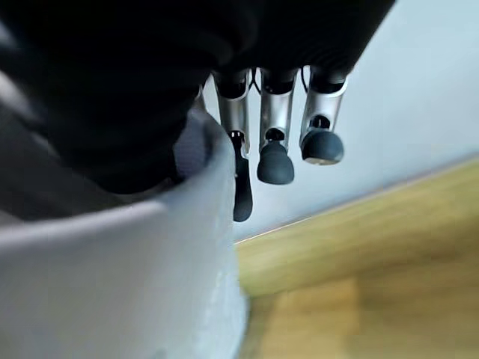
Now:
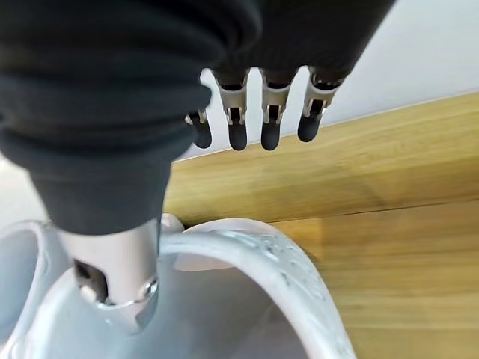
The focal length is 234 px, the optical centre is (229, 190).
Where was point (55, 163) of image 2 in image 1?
on the gripper
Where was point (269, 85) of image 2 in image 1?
on the gripper
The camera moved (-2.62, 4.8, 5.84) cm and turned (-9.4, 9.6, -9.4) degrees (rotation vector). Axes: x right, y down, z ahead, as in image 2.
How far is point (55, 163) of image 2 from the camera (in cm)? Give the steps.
Match in image 1: it moves with the camera, so can't triangulate
Estimated depth ≈ 5.4 cm
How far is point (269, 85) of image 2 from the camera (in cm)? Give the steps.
Match in image 1: it moves with the camera, so can't triangulate
Estimated depth ≈ 11.5 cm
